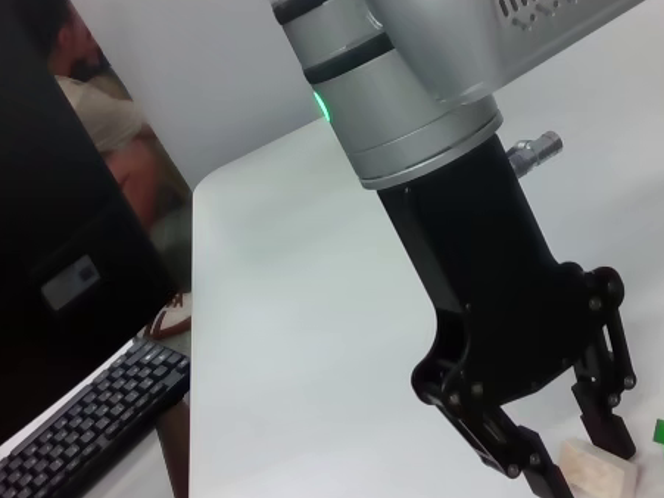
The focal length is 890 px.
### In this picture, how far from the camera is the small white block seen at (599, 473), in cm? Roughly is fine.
Maybe 36 centimeters.

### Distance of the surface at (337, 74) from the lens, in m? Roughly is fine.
The surface at (337, 74) sits about 0.27 meters away.

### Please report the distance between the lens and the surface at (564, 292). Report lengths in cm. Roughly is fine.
The camera is 31 centimeters from the surface at (564, 292).

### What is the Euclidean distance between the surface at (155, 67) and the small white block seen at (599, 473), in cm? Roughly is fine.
Straight line: 54 centimeters.

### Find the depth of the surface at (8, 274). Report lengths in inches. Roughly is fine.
Looks like 29 inches.

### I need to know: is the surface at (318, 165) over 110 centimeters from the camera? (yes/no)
No.

